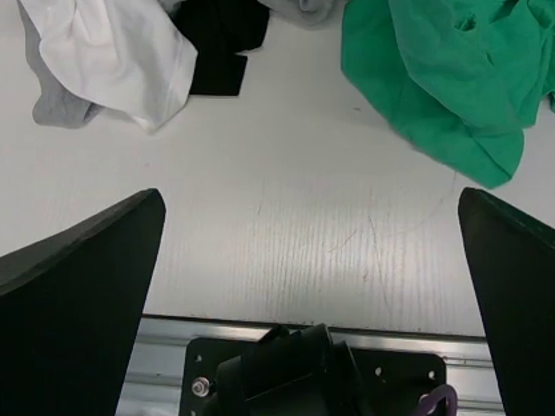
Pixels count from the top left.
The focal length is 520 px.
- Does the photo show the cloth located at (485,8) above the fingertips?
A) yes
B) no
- A
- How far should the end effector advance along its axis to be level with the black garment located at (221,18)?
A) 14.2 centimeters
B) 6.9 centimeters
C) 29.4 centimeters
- C
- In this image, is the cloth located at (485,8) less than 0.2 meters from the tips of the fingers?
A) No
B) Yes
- A
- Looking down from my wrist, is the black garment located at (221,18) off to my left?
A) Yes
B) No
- A
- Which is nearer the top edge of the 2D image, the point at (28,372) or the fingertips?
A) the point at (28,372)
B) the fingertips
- B
